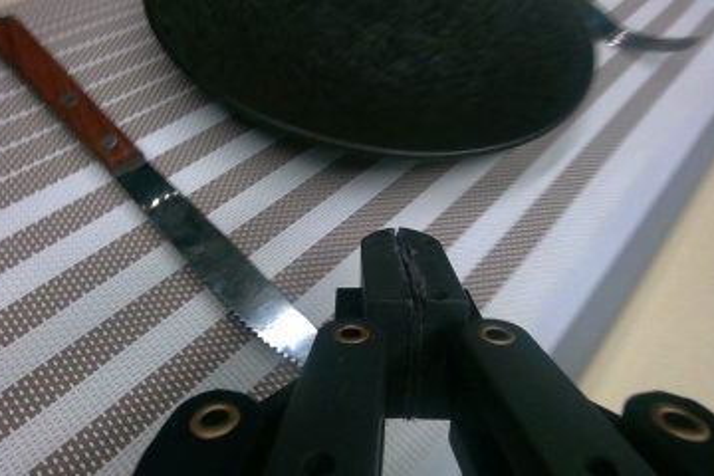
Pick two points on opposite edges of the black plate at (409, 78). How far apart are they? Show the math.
True size ≈ 16.4 cm
Edge pixels: (195, 79), (590, 79)
Apparent size = 590 - 195 = 395 px
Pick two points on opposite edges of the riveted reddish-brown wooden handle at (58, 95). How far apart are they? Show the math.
True size ≈ 1.2 cm
Edge pixels: (49, 104), (72, 82)
Apparent size = √((72 - 49)² + (104 - 82)²) = 32 px
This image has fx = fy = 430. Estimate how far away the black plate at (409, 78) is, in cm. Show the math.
Depth = focal length · true size / apparent size = 430 · 16.4 / 395 = 17.9 cm
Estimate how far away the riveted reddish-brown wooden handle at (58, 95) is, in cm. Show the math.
Depth = focal length · true size / apparent size = 430 · 1.2 / 32 = 16.1 cm
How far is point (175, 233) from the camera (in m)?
0.142
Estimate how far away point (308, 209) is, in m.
0.158
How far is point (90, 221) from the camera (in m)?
0.143
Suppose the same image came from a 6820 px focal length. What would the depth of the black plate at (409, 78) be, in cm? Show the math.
Depth = focal length · true size / apparent size = 6820 · 16.4 / 395 = 283.2 cm
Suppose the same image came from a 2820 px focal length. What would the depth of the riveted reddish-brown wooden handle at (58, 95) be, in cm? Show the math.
Depth = focal length · true size / apparent size = 2820 · 1.2 / 32 = 105.8 cm
